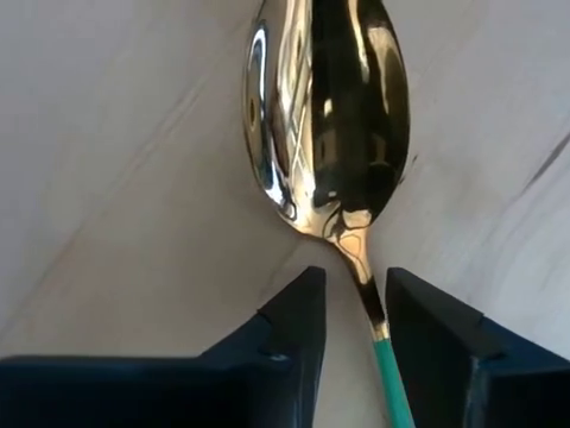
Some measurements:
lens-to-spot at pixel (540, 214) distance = 0.11 metres.
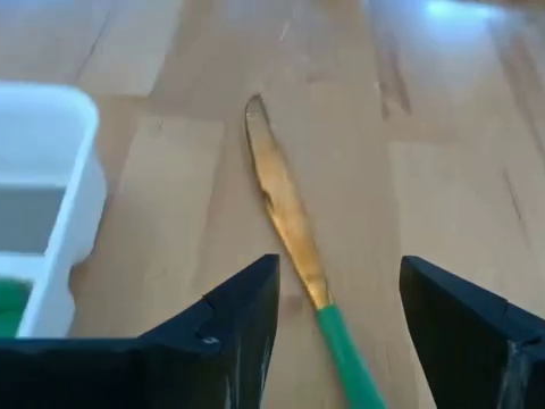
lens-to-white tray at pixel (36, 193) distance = 0.18 metres.
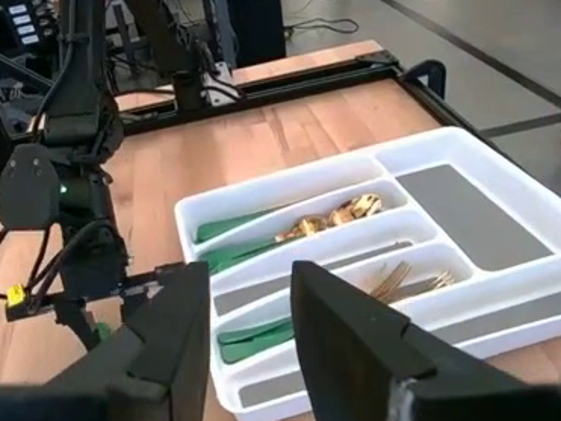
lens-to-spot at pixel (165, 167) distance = 0.78 metres.
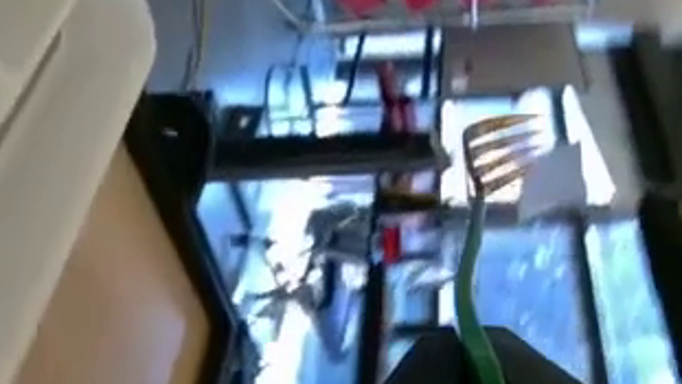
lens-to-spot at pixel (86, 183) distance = 0.34 metres.
